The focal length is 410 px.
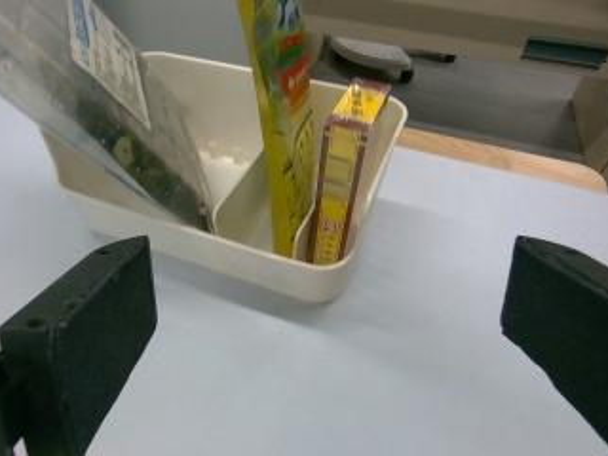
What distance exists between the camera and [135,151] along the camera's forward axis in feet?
0.729

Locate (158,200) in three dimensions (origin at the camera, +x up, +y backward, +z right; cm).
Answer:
(1.6, -23.6, -8.4)

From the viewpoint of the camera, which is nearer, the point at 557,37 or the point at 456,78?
the point at 557,37

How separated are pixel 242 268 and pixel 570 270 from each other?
21.2cm

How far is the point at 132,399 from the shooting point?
231 mm

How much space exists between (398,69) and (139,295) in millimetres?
1876

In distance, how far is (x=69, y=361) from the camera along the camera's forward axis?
0.201 feet

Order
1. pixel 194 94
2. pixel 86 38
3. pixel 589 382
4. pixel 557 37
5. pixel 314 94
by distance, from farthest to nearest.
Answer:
pixel 557 37, pixel 194 94, pixel 314 94, pixel 86 38, pixel 589 382

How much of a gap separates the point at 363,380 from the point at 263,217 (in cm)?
14.7

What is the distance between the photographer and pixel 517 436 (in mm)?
227

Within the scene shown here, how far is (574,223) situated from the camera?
13.62 inches

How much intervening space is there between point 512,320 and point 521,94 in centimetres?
196.1

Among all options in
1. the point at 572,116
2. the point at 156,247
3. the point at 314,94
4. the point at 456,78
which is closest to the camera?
the point at 156,247

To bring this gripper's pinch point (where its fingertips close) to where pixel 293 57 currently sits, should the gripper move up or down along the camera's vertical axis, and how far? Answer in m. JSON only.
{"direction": "up", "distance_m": 0.101}

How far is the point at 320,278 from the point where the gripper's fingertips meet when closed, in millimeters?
137

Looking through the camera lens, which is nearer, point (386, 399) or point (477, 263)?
point (386, 399)

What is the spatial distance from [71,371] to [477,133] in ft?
5.429

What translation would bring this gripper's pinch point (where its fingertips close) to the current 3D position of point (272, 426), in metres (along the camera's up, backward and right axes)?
(-0.102, -0.112, -0.023)

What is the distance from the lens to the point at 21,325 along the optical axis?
59 mm

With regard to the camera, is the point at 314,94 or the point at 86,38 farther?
the point at 314,94

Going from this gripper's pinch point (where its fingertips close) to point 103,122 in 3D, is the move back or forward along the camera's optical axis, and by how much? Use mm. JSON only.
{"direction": "forward", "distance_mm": 90}

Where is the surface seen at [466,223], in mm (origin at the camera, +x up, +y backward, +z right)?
(4, -342, 133)

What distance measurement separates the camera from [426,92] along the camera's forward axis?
5.721 feet

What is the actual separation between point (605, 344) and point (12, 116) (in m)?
0.540

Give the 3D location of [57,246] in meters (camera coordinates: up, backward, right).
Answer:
(-0.014, -0.311, -0.189)

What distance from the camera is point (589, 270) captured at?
0.078 meters

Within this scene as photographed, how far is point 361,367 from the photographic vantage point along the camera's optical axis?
0.823ft
